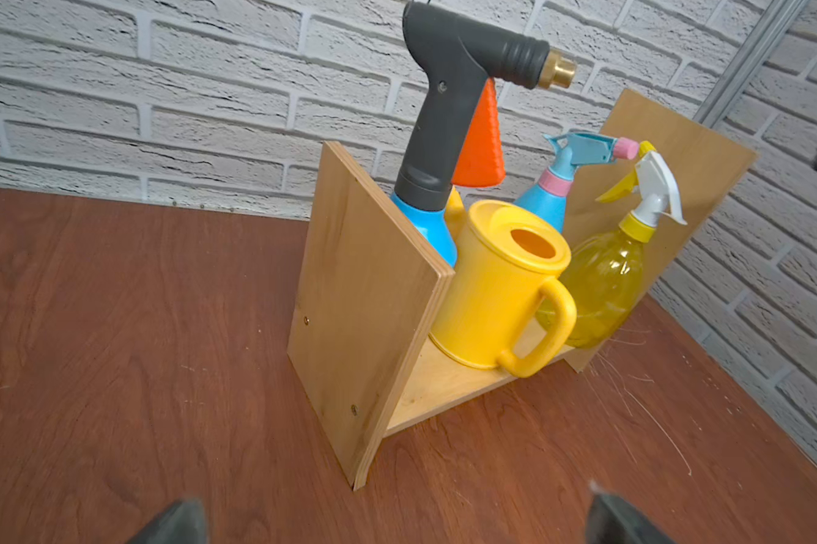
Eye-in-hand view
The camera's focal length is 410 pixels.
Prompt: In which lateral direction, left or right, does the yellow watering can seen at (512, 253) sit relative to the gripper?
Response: right

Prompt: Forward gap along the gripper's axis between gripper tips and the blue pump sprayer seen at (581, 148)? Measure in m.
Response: roughly 0.326 meters

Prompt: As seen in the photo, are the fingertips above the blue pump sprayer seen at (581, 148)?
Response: no

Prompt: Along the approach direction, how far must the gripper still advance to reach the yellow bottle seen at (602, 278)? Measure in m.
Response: roughly 0.325 meters

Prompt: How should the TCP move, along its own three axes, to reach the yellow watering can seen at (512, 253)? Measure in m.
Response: right 0.088 meters, down 0.040 meters and forward 0.231 meters

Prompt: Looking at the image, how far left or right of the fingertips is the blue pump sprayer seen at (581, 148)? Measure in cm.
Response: right 16.8 centimeters

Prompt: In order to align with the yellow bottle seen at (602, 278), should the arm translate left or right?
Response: right

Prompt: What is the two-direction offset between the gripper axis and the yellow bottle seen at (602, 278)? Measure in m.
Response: right 0.214 meters and down 0.108 meters

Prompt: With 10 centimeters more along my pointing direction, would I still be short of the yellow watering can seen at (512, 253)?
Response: yes

